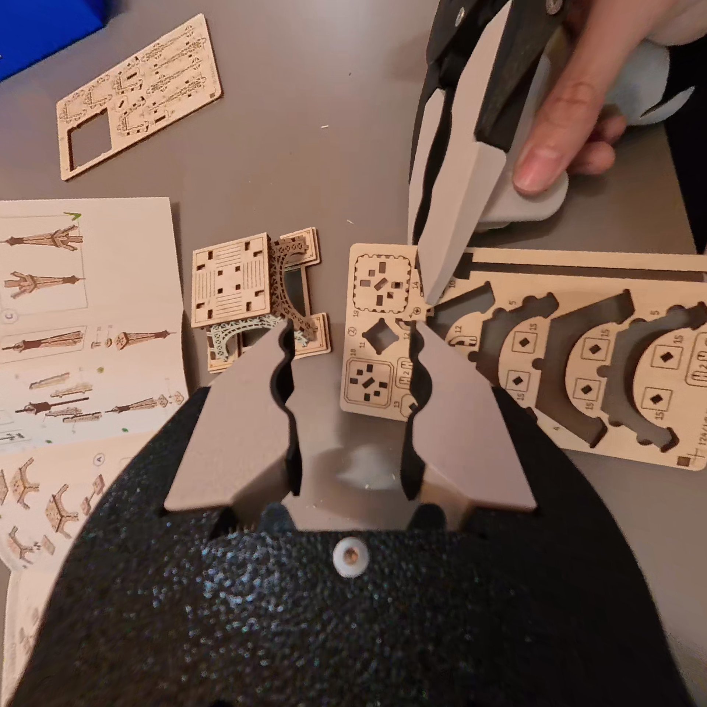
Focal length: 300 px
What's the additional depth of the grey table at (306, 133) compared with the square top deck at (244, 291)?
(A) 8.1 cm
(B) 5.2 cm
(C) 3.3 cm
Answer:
(B) 5.2 cm
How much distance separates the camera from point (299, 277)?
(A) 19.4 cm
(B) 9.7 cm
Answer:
(A) 19.4 cm
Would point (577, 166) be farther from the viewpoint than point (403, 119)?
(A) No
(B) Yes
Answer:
(A) No
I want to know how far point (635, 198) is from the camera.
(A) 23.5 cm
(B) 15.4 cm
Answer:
(B) 15.4 cm
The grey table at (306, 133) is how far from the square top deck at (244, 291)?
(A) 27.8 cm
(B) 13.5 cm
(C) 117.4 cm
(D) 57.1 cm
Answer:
(B) 13.5 cm
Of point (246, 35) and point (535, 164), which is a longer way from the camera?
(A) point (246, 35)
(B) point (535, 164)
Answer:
(A) point (246, 35)
